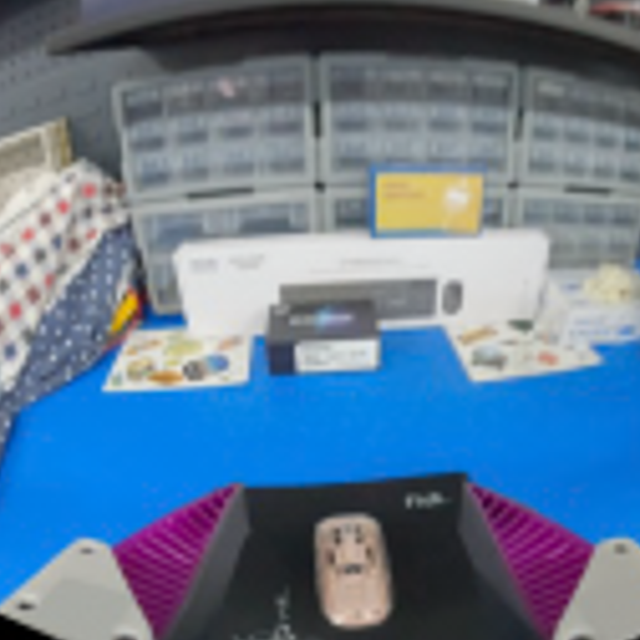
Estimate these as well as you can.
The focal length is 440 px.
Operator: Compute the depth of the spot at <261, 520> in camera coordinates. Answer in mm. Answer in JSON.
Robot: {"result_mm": 388}
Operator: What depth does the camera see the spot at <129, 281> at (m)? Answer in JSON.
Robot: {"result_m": 0.657}
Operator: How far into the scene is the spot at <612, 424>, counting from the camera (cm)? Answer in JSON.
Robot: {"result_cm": 44.7}
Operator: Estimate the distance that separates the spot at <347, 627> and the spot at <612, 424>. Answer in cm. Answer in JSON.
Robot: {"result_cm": 38.8}
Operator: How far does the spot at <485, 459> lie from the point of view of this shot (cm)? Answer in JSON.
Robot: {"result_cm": 43.5}
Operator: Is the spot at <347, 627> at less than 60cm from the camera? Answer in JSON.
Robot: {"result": true}
